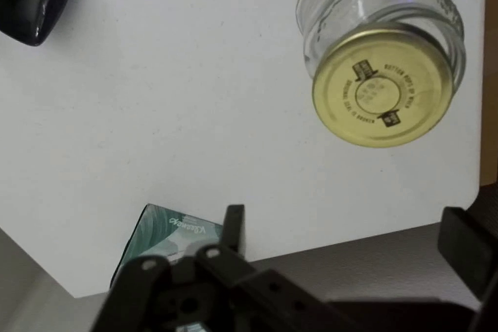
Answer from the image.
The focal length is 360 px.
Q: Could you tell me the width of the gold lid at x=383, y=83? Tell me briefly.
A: The gold lid at x=383, y=83: about 6.7 cm.
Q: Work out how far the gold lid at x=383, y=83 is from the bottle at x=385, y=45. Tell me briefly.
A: I'd say 1.9 cm.
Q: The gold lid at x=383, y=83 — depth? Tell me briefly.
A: The gold lid at x=383, y=83 sits about 17.6 cm away.
